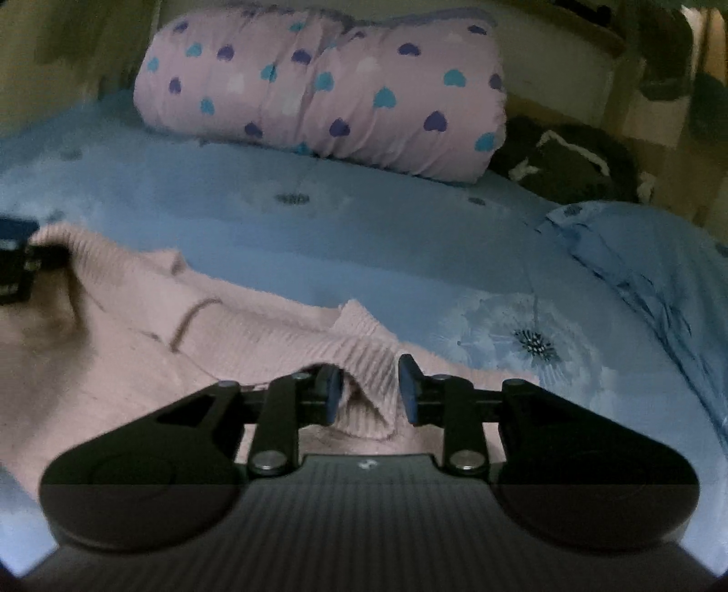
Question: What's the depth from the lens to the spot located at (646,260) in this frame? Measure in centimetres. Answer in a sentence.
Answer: Its depth is about 39.1 cm.

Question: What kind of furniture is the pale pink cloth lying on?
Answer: A bed

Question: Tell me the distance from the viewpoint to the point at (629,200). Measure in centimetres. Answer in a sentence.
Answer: It's roughly 71.6 cm from the lens.

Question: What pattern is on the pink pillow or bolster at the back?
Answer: It has scattered hearts in purple, blue and white.

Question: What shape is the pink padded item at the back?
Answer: It is a long, plump shape with rounded ends.

